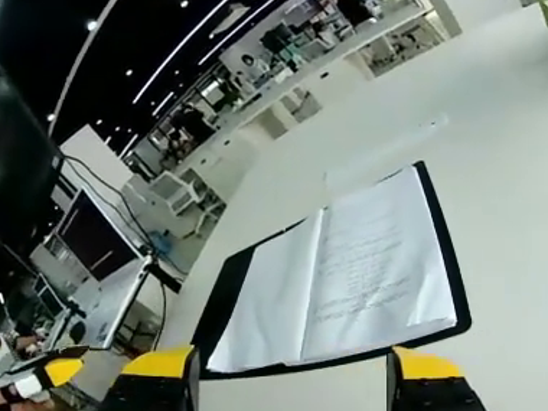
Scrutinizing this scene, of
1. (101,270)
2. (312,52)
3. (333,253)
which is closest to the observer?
(333,253)

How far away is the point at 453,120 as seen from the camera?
48.8cm

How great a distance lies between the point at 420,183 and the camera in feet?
1.389

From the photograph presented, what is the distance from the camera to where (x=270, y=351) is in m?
0.375

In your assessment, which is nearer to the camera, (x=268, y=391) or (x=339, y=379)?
(x=339, y=379)

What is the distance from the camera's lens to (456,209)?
1.113 feet

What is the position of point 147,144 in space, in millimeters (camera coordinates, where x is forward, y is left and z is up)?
(5251, 2346, 1142)

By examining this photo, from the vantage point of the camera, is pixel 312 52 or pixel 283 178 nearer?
pixel 283 178

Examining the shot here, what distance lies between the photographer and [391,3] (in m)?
3.603

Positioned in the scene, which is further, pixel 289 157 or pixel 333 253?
pixel 289 157

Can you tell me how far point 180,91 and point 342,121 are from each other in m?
5.397

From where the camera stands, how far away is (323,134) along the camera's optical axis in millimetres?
929

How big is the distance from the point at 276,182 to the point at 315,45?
3752 millimetres

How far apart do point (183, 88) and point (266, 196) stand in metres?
5.472

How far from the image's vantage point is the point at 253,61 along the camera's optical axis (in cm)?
577.2

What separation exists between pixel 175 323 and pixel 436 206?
60.4cm

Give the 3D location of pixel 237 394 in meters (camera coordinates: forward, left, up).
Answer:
(0.358, 0.053, -0.258)

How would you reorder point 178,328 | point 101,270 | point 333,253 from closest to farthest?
1. point 333,253
2. point 178,328
3. point 101,270

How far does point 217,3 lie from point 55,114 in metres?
3.178

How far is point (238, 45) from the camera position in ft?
19.043

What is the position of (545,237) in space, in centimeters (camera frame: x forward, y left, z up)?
(21.5, -27.5, -2.8)

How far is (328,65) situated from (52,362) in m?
2.516

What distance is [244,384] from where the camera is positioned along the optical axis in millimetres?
365
